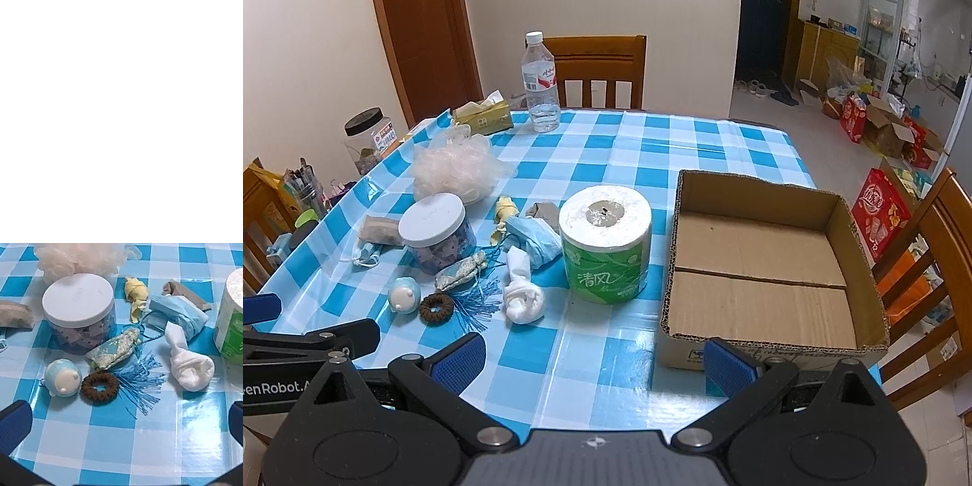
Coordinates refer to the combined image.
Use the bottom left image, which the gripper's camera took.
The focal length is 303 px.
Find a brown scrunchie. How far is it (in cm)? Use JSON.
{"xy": [100, 387], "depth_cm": 37.8}
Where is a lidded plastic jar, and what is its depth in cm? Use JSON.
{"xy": [79, 313], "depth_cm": 37.3}
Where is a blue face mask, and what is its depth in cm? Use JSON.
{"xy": [177, 315], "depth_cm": 41.7}
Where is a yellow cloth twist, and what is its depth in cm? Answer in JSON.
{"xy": [136, 297], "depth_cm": 46.7}
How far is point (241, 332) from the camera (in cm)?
35.2
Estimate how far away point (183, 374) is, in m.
0.36
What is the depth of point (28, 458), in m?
0.32
